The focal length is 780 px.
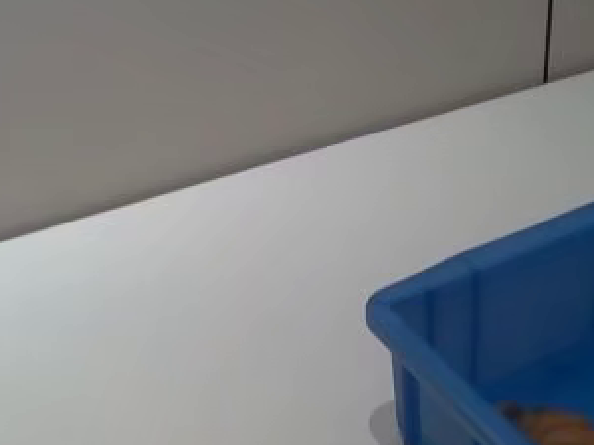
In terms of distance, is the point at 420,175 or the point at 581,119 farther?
the point at 581,119

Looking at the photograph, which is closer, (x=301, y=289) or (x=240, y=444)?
(x=240, y=444)

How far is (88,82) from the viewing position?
47.9cm

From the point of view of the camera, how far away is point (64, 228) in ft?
1.64

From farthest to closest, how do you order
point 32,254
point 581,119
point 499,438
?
point 581,119 > point 32,254 > point 499,438

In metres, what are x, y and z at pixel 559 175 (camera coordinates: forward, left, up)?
(0.507, -0.171, 0.031)

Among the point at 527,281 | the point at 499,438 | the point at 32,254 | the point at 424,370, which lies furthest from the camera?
the point at 32,254

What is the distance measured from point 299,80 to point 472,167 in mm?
132

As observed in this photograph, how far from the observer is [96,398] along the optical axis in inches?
14.38

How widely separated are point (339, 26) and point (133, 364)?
11.01 inches

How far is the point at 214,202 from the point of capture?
514 mm

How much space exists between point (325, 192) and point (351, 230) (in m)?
0.05

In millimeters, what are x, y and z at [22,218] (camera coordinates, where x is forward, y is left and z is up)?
(499, 172, 2)

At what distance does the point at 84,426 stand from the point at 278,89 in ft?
0.91

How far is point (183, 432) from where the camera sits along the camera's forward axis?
344 millimetres

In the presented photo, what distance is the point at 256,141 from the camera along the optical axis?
55.2cm

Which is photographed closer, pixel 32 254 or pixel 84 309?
pixel 84 309

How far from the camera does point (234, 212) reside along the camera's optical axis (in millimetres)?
500

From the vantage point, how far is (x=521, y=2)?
0.60 m

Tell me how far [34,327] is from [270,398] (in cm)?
14.0

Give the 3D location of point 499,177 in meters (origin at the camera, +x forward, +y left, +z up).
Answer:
(0.515, -0.134, 0.030)

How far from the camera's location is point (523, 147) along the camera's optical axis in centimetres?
54.8

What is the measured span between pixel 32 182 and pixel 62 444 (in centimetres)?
20.1
